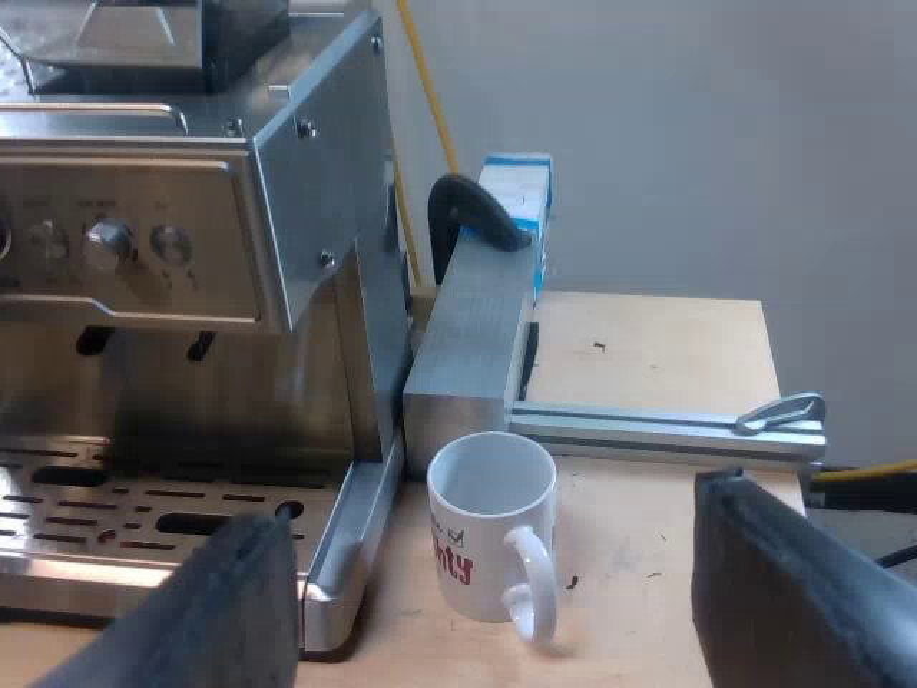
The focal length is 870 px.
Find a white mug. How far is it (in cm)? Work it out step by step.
Pixel: (492, 480)
Edge pixels: (491, 433), (493, 621)
Apparent size = √((493 − 491)² + (621 − 433)²) = 188 px
Real size ≈ 12.0 cm
Depth = focal length × real size ÷ apparent size = 870 × 12.0 ÷ 188 = 55.5 cm
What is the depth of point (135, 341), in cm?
59.7
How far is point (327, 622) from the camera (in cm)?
52.8
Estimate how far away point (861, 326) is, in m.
1.43
